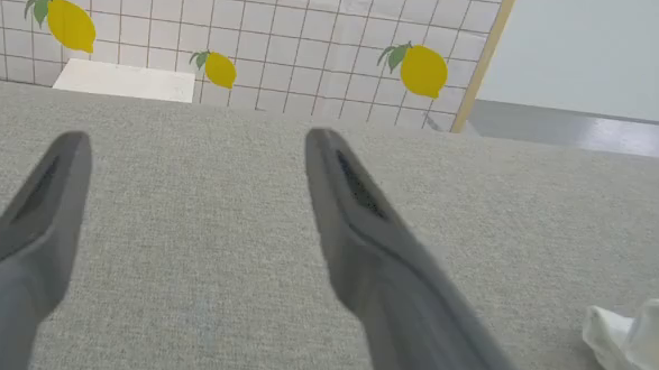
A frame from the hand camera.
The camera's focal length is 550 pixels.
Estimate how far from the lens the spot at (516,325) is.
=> 301 mm
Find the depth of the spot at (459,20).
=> 936 mm
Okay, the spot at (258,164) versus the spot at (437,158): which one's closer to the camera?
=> the spot at (258,164)
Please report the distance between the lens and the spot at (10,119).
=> 335 mm
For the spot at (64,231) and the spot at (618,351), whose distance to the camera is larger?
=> the spot at (618,351)
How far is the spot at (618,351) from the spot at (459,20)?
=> 740 mm
